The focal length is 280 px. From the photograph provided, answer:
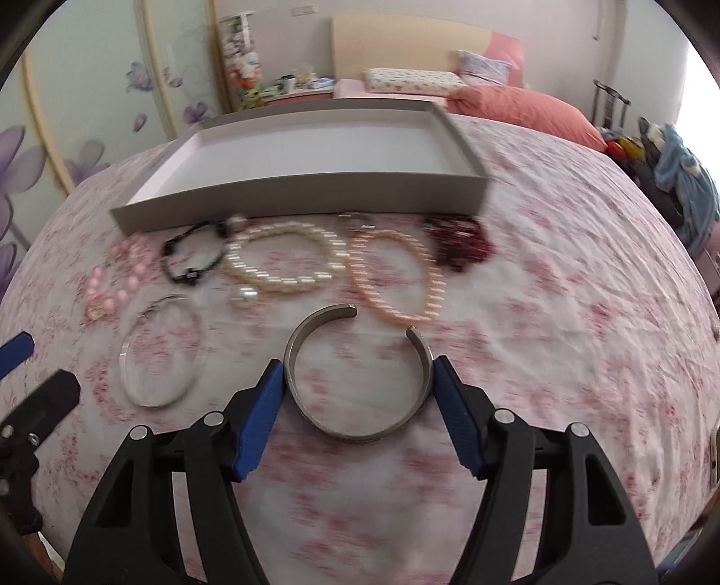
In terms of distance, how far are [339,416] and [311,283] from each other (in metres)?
0.075

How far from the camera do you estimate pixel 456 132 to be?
0.732 ft

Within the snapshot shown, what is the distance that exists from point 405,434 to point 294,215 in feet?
0.523

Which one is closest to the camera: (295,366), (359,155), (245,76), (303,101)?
(295,366)

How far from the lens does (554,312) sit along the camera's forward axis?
0.452 feet

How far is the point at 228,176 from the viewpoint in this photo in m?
0.238

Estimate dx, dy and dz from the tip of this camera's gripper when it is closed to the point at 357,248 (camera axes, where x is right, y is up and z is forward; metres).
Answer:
(-0.002, 0.064, 0.042)

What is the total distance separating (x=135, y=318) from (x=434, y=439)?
19.4 centimetres

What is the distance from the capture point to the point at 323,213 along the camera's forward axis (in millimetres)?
193

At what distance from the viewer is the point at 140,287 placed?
0.519ft

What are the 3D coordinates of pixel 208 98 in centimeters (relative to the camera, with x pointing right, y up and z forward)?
(-106.8, 136.2, 138.3)

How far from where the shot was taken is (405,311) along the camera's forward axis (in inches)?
5.64

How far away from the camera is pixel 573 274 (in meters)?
0.156

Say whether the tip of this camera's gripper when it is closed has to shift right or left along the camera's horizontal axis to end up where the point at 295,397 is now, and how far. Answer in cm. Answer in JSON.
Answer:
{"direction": "left", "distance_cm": 2.9}

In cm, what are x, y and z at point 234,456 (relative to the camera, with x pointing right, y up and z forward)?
(-3.4, -4.5, 6.1)

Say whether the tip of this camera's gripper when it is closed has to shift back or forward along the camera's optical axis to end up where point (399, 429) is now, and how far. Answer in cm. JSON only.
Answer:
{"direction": "back", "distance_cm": 2.2}

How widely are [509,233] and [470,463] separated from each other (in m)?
0.166

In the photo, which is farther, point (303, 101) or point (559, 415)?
point (303, 101)

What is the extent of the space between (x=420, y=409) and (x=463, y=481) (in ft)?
0.129

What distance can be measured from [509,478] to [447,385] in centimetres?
5.0

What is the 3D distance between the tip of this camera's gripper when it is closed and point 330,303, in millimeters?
39

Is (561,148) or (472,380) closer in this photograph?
(472,380)

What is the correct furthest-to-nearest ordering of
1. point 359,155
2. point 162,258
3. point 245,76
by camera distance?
point 245,76 → point 359,155 → point 162,258

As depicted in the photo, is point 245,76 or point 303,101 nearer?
point 303,101

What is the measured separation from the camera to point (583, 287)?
0.489 feet

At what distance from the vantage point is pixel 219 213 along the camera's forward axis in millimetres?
186

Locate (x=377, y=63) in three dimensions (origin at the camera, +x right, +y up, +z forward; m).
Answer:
(0.127, 1.650, 1.497)
